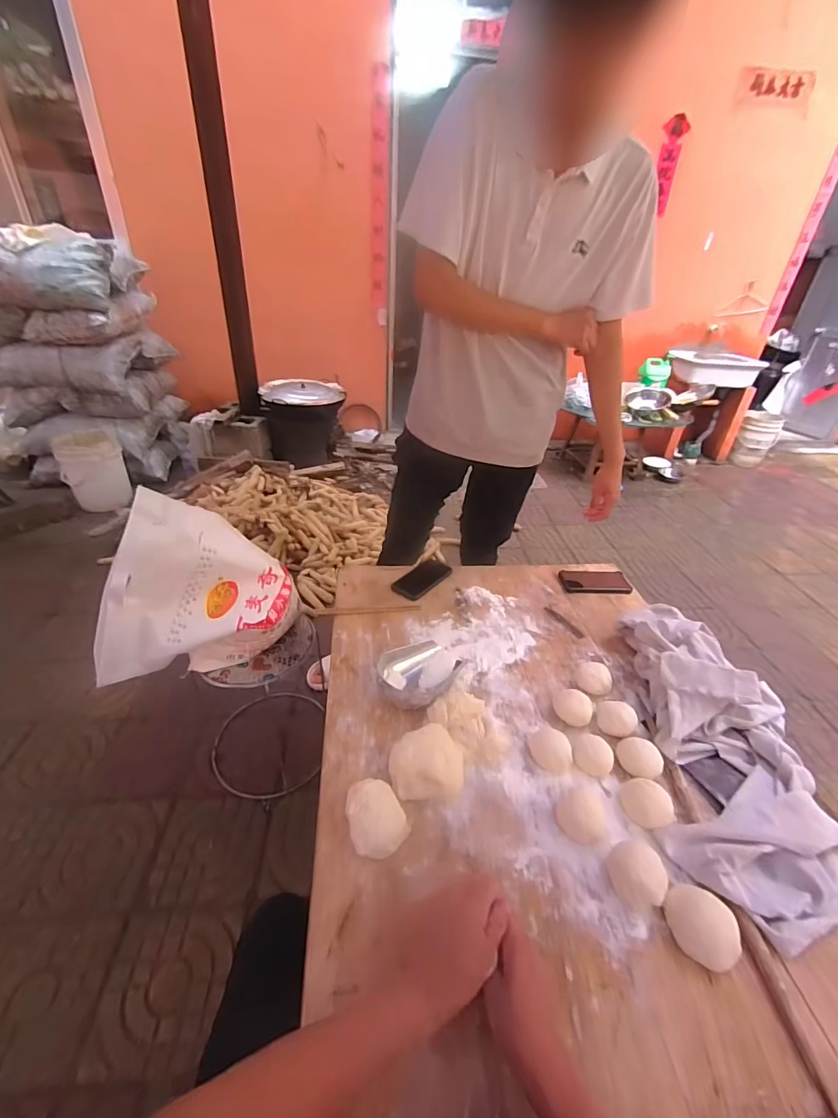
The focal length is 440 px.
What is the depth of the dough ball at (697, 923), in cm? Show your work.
Edges: (667, 891), (738, 962)
Real span across the view ≈ 11.7 cm
Apparent span = √((738 - 667)² + (962 - 891)²) = 100 px
Distance = focal length · real span / apparent span = 440 · 11.7 / 100 = 51.5 cm
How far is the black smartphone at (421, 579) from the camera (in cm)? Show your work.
Edges: (399, 596), (444, 562)
Real span across the view ≈ 13.9 cm
Apparent span = √((444 - 399)² + (596 - 562)²) = 56 px
Distance = focal length · real span / apparent span = 440 · 13.9 / 56 = 109.2 cm
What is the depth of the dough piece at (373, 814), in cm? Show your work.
Edges: (377, 779), (377, 860)
Real span across the view ≈ 11.1 cm
Apparent span = 860 - 779 = 81 px
Distance = focal length · real span / apparent span = 440 · 11.1 / 81 = 60.3 cm
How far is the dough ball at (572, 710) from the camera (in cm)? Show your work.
Edges: (552, 707), (593, 707)
Real span across the view ≈ 7.3 cm
Apparent span = 593 - 552 = 41 px
Distance = focal length · real span / apparent span = 440 · 7.3 / 41 = 78.3 cm
